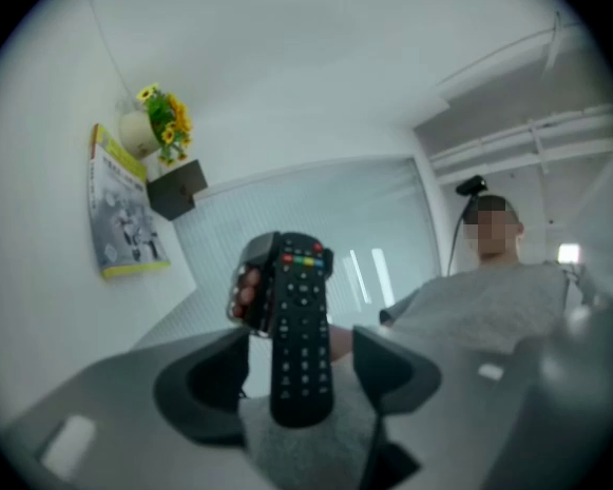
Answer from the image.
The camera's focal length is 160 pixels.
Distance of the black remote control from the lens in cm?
~9.6 centimeters
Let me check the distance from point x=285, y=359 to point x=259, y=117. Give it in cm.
~84.8 centimeters
